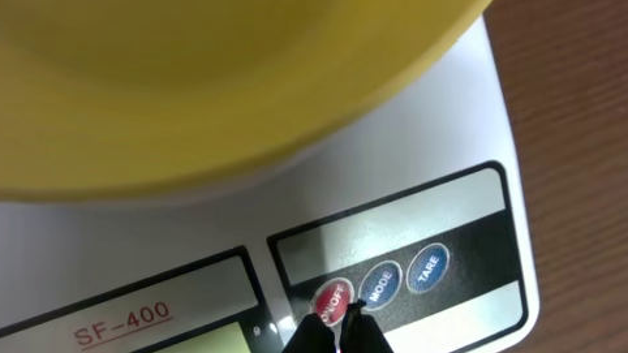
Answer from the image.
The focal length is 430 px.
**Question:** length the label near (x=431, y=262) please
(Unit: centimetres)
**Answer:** It's 1.6 centimetres long.

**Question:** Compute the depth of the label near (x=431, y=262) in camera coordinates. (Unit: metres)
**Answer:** The camera is 0.119 metres from the label near (x=431, y=262).

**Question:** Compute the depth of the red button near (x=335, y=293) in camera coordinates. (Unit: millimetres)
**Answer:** 115 millimetres or so.

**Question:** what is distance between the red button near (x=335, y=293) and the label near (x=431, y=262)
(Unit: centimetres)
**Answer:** Roughly 2.9 centimetres.

